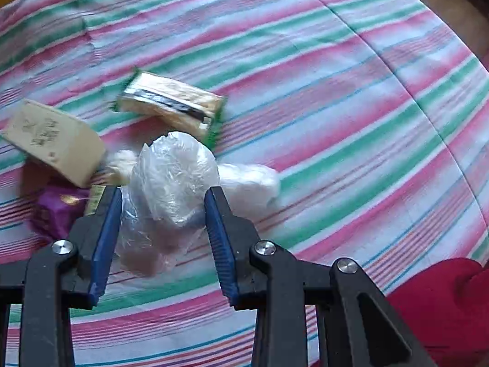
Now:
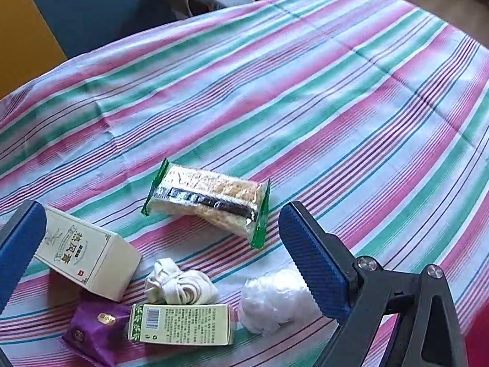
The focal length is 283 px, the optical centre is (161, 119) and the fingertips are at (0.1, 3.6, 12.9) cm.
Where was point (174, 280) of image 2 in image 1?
[132, 165]
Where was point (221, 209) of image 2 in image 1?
[179, 110]
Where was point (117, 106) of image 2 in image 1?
[102, 22]
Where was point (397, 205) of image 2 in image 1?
[339, 142]
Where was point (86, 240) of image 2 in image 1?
[59, 126]
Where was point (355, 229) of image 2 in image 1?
[294, 153]
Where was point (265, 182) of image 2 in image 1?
[223, 96]
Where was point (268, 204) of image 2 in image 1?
[222, 115]
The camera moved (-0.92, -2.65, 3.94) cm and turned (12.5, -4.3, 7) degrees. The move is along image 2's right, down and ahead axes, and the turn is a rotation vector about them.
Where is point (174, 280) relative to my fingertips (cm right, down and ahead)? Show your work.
Same point in image 1: (132, 165)
Lens distortion: too large to triangulate
Estimated depth ≈ 18.3 cm
Right of the camera ≈ 0.9 cm
Down from the camera ≈ 11.7 cm
From the fingertips = (right, down, depth) − fingertips = (0.9, 11.7, 18.3) − (0.1, 3.6, 12.9) = (0.8, 8.1, 5.4) cm
If I closed now, would that point be between the fingertips? no
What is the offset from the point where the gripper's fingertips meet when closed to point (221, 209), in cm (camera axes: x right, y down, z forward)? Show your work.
Same point in image 1: (179, 110)
Lens distortion: too large to triangulate
Estimated depth ≈ 21.1 cm
Right of the camera ≈ 4.7 cm
Down from the camera ≈ 7.1 cm
From the fingertips = (right, down, depth) − fingertips = (4.7, 7.1, 21.1) − (0.1, 3.6, 12.9) = (4.6, 3.5, 8.2) cm
If I closed now, would that point be between the fingertips? no
